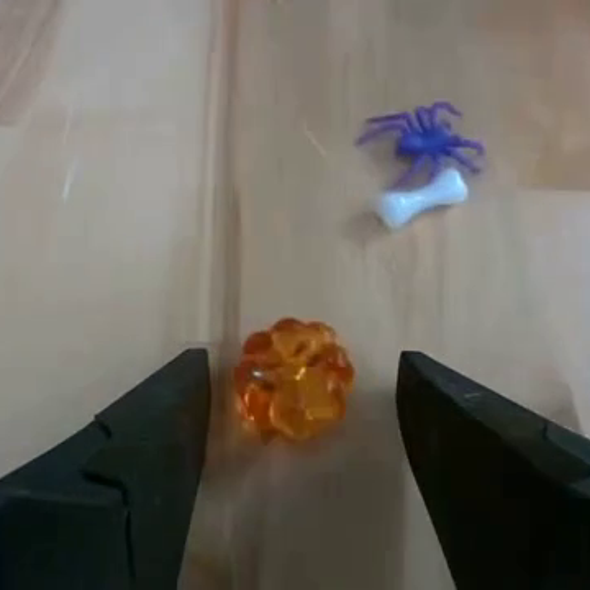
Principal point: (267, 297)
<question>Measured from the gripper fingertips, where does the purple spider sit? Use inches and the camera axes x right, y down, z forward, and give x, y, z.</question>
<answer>(1.4, -2.4, 1.5)</answer>
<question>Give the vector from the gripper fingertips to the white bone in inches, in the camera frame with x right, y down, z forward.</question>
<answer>(1.2, -1.6, 1.0)</answer>
